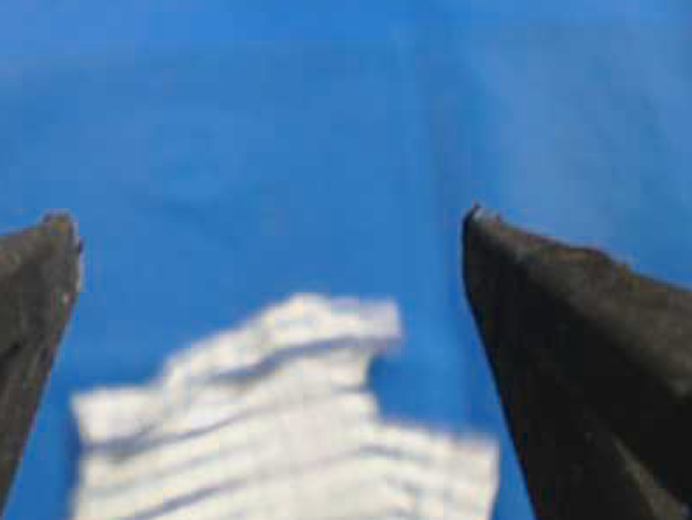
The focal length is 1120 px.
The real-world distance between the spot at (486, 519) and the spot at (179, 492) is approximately 131 mm.
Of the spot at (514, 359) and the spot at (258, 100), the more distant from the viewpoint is the spot at (258, 100).
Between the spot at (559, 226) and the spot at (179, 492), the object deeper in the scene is the spot at (559, 226).
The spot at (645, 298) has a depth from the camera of 122 mm.
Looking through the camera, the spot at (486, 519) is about 487 mm away.
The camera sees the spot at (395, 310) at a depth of 533 mm.
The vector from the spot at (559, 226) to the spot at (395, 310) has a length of 94 mm.
